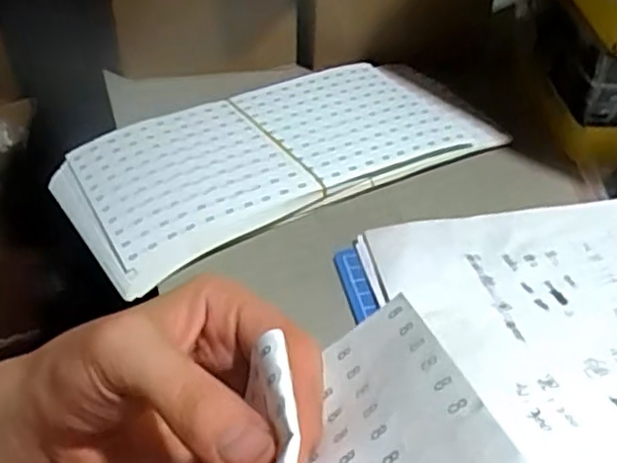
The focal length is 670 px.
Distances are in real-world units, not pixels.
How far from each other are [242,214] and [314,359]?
0.535 ft

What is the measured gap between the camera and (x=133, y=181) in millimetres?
413

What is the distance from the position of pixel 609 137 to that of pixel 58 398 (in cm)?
35.0

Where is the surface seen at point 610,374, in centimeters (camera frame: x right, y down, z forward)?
(13.3, 6.3, 30.4)

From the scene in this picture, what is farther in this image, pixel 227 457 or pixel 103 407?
pixel 103 407

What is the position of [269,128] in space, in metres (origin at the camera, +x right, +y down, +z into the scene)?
(-0.026, -0.068, 0.445)

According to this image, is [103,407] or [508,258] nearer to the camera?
[103,407]

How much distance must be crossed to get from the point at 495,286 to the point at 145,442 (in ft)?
0.620

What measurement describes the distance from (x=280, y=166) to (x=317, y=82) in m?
0.099

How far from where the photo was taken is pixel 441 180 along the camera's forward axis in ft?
1.431

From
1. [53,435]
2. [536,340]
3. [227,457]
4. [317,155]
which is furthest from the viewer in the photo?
[317,155]

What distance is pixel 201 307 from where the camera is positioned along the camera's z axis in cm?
24.8

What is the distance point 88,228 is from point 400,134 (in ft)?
0.664

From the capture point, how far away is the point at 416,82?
504 mm

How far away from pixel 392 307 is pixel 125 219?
0.670 feet

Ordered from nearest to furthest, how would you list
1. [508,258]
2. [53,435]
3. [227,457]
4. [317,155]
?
[227,457] → [53,435] → [508,258] → [317,155]

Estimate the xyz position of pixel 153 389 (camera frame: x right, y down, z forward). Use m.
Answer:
(-0.049, 0.050, 0.210)

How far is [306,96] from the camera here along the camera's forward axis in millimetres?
467

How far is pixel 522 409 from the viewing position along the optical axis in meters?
0.289

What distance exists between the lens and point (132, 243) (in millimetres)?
372

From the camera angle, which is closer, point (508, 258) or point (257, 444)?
point (257, 444)

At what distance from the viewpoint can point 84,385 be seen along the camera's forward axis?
0.226 meters

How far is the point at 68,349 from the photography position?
0.232m
